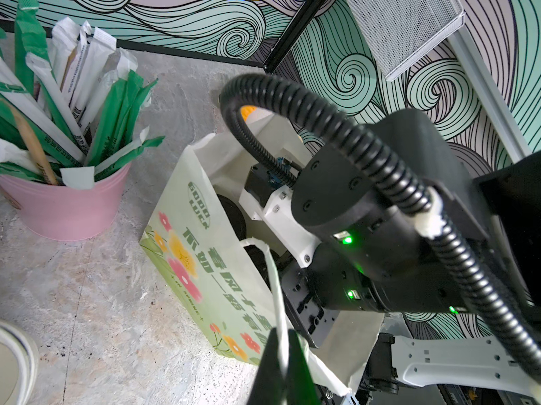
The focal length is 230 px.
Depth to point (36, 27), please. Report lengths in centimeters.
~17 centimeters
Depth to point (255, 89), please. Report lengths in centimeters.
~8 centimeters
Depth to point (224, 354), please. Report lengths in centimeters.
~34 centimeters
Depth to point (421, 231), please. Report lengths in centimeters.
~7 centimeters
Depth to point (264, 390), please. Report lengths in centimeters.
~6 centimeters
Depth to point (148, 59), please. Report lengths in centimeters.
~49 centimeters
